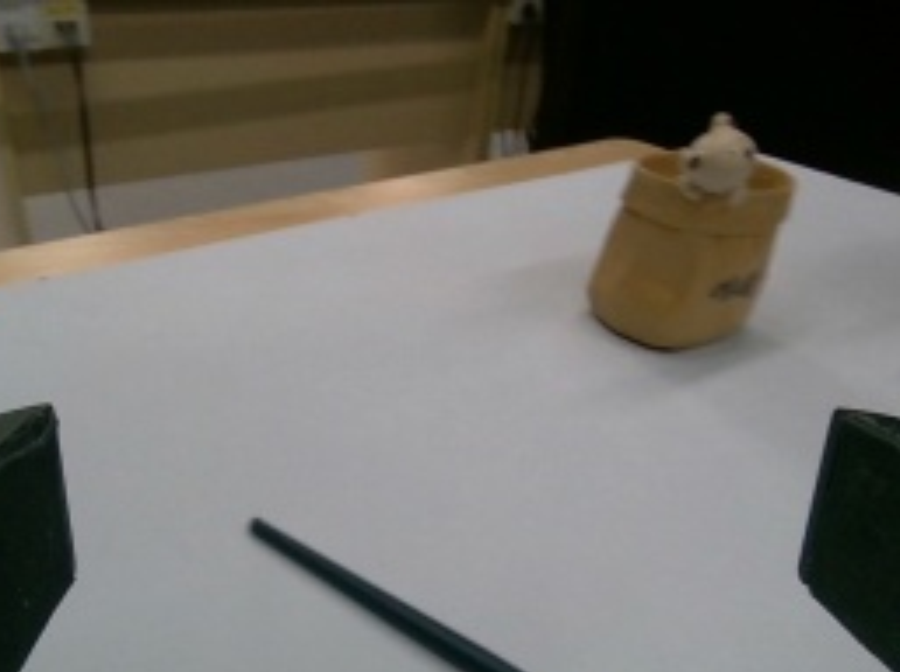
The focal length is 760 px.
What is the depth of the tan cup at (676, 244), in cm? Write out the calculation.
Real size ≈ 7.3 cm
Opposite edges: (614, 223), (763, 273)
Size in the image = √((763 - 614)² + (273 - 223)²) = 157 px
Distance = focal length · real size / size in the image = 760 · 7.3 / 157 = 35.3 cm
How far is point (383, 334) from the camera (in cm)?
37.4
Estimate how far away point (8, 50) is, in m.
1.384
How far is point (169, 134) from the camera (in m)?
1.613
